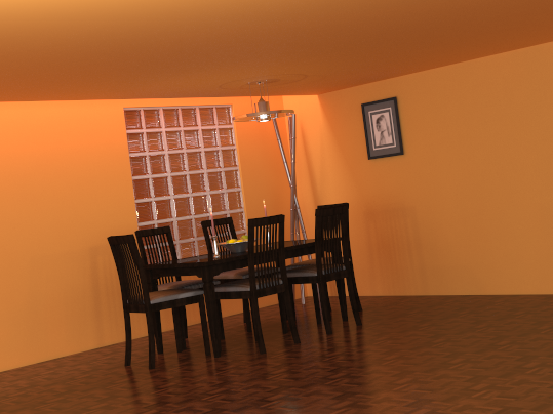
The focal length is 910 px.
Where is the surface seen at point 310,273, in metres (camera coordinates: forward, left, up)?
(5.87, -0.22, -0.42)

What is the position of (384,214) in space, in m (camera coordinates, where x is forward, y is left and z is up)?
(7.27, -0.86, -0.06)

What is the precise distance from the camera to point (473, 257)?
670 cm

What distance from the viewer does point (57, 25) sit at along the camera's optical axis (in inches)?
144

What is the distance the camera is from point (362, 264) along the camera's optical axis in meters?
7.49

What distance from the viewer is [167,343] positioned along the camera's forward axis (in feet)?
20.7

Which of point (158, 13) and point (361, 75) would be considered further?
point (361, 75)

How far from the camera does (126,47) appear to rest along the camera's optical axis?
435 cm

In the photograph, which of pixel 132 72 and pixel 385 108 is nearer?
pixel 132 72

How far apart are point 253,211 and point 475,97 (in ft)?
7.02

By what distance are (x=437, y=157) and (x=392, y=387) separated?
3.06 meters

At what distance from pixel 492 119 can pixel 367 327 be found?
1.79 m

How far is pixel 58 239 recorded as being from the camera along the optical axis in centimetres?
639

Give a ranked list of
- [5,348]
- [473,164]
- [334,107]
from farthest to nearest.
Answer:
[334,107], [473,164], [5,348]

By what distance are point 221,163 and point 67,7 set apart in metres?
4.11

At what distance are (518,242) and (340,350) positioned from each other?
1910 millimetres

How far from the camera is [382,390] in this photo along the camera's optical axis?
407cm

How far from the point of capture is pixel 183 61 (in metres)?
4.99

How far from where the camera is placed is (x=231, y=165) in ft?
24.7

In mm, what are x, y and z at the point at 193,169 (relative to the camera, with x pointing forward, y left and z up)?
(7257, 660, 300)

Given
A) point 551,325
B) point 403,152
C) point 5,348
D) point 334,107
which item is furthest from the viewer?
point 334,107

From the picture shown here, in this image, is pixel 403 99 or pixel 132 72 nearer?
pixel 132 72

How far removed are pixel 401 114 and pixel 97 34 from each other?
11.7 feet
